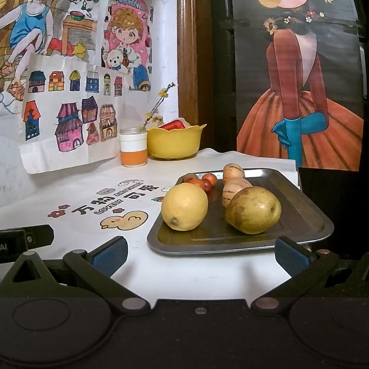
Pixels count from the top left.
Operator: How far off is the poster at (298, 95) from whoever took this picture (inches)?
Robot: 33.9
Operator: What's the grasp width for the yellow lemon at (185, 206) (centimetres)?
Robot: 5.2
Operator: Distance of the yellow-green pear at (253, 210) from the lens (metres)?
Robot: 0.217
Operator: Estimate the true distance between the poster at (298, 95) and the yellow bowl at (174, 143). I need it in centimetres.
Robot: 59.7
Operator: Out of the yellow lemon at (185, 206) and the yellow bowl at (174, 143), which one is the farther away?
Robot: yellow bowl
